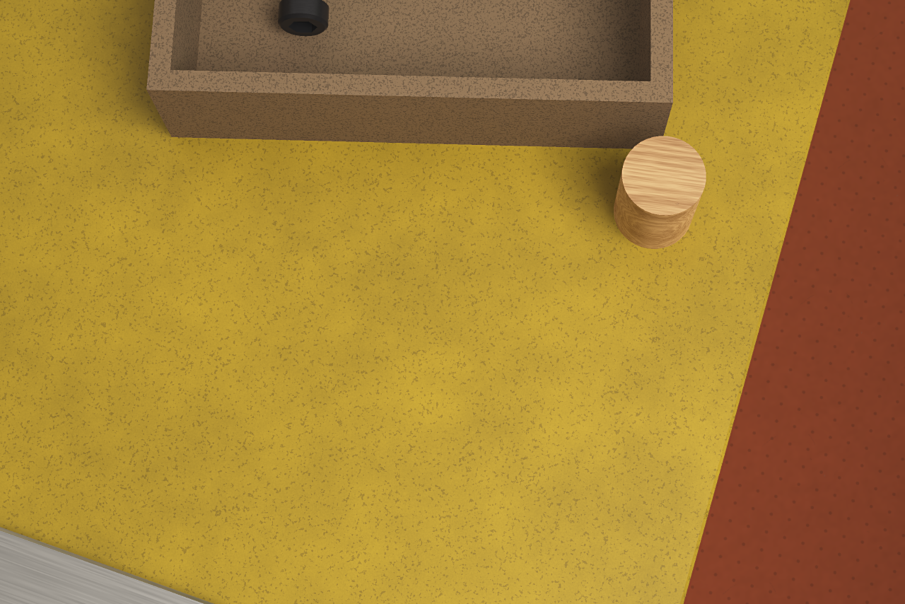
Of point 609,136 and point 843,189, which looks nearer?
point 609,136

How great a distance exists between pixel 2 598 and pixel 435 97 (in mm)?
375

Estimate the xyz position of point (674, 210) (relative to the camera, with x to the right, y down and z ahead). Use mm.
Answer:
(125, -51, 905)

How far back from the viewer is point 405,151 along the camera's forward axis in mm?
987

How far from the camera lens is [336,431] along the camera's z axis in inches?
37.09

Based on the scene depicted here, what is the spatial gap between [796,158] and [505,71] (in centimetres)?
18.5

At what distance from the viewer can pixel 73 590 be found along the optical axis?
91.0 cm

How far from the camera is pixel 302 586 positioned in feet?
3.015

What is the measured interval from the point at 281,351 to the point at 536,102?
211mm

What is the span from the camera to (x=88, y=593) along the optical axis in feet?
2.982

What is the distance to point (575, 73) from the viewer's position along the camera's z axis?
995mm

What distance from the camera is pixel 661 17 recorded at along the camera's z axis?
3.034 ft

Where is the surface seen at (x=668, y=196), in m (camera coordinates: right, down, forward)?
(0.122, -0.059, 0.907)

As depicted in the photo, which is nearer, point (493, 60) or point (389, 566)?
point (389, 566)

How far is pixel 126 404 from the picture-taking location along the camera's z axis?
37.38 inches

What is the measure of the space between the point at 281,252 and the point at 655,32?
25.8 cm

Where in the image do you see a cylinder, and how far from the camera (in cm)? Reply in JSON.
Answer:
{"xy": [659, 192], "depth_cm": 90.8}

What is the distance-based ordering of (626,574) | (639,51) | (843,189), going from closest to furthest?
1. (626,574)
2. (639,51)
3. (843,189)
